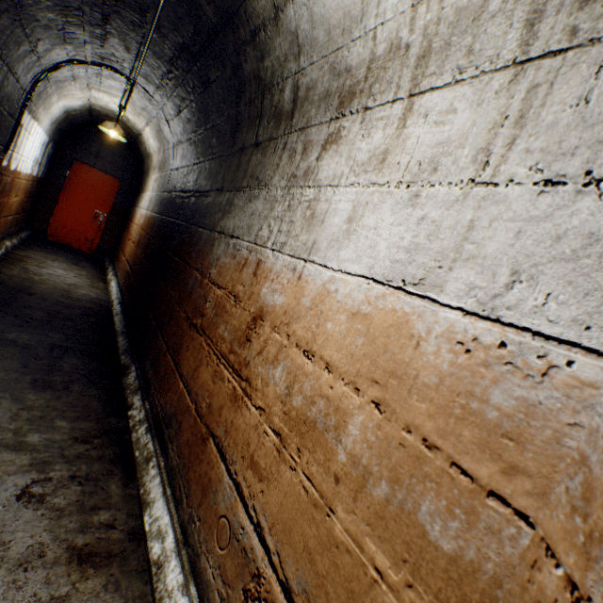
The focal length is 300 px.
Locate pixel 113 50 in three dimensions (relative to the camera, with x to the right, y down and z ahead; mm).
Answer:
(-2088, -2790, 3350)

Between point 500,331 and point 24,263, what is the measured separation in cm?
667

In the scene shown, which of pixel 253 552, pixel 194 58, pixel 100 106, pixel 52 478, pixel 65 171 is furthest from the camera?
pixel 65 171

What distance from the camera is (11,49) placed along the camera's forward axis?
104 inches

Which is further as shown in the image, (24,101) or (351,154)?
(24,101)

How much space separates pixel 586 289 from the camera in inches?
23.1

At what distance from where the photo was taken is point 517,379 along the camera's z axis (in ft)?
2.06

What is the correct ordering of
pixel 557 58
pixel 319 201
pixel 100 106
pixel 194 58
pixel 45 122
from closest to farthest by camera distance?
pixel 557 58 < pixel 319 201 < pixel 194 58 < pixel 45 122 < pixel 100 106

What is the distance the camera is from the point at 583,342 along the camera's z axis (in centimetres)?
57

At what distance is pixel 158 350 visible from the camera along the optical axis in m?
2.54

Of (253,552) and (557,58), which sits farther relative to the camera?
(253,552)

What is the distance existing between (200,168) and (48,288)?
3.05 meters

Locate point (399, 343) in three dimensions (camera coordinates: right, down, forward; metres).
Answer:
(0.28, 0.12, 0.86)

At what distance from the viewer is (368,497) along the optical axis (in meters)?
0.80

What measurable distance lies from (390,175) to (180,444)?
1.75 metres

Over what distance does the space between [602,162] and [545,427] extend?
553 mm

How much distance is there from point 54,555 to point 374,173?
2.09m

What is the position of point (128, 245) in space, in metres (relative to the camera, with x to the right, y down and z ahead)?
(-3.38, -1.10, 5.89)

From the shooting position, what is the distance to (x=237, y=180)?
225 centimetres

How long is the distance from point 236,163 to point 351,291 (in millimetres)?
1792

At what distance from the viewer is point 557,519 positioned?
1.74ft

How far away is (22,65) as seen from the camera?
2.99 m
